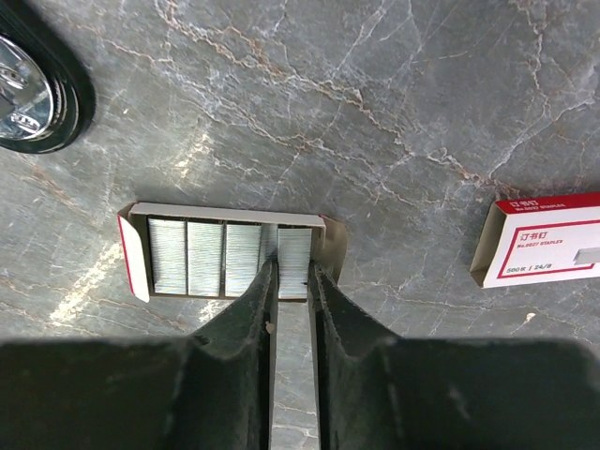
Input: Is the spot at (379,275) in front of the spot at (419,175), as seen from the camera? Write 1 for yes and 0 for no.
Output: 0
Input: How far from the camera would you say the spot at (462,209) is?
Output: around 14.4 cm
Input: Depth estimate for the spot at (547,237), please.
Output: around 14.1 cm
